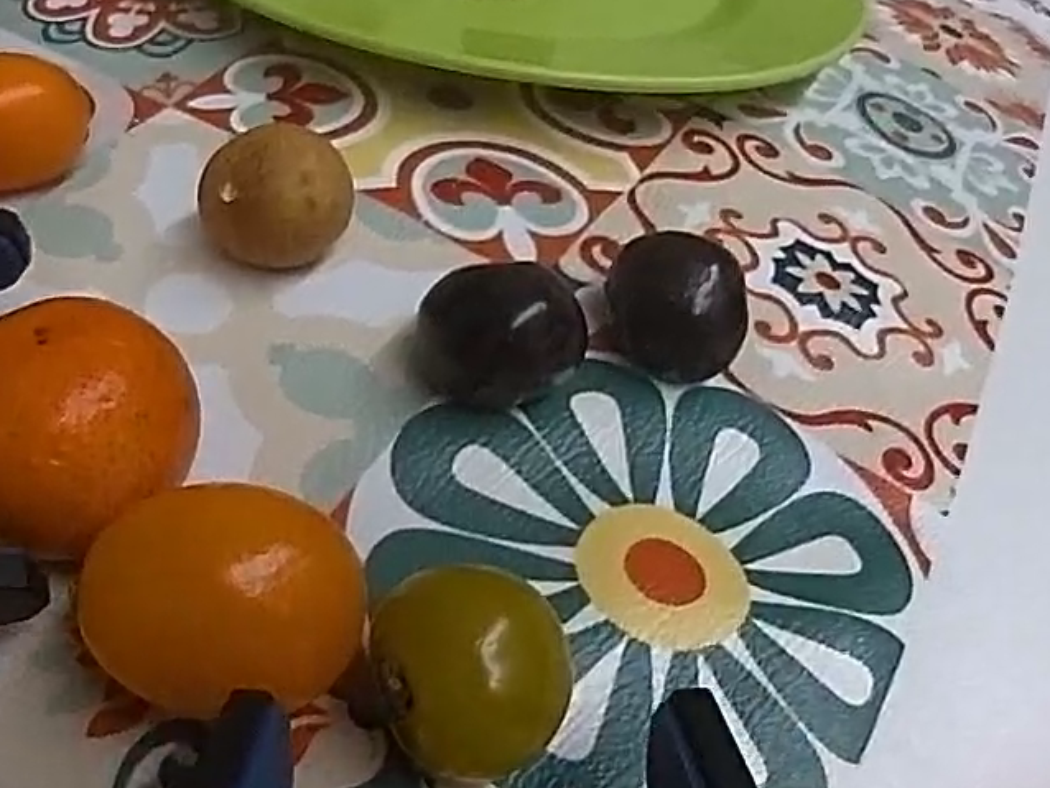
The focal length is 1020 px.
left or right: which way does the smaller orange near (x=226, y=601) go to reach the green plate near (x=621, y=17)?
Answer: right
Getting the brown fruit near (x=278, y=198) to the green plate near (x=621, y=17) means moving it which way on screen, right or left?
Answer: right
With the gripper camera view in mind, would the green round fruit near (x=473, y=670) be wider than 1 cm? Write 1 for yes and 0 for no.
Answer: 1
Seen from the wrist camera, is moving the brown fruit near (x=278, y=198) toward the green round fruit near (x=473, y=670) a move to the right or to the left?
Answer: right
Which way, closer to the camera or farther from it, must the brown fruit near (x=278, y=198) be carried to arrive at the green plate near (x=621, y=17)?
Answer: farther
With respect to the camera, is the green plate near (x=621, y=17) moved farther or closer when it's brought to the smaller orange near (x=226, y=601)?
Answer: closer
